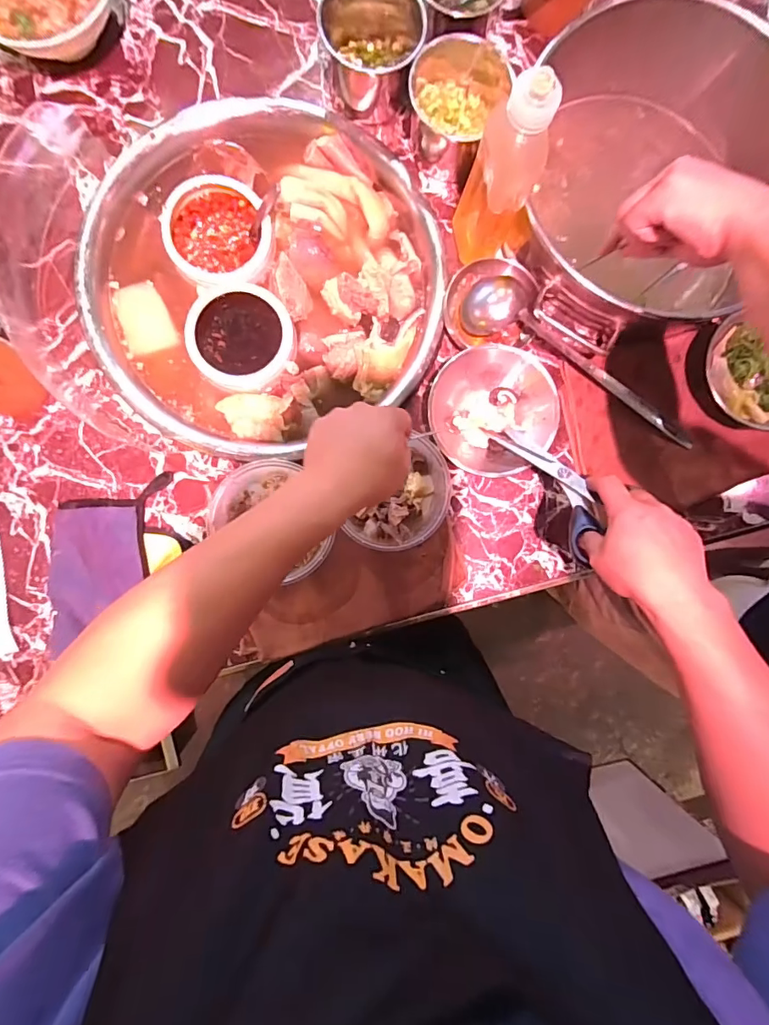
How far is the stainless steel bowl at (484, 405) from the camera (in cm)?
56.6
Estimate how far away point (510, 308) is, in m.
0.55
